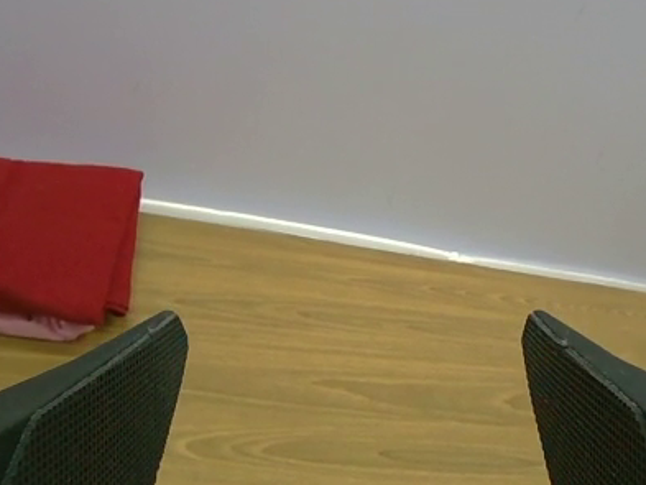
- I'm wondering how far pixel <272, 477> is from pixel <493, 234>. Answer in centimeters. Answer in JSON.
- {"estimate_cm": 47.1}
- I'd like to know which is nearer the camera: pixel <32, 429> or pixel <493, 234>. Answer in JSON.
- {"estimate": "pixel <32, 429>"}
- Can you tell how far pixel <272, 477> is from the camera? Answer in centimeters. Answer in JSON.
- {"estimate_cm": 47.6}
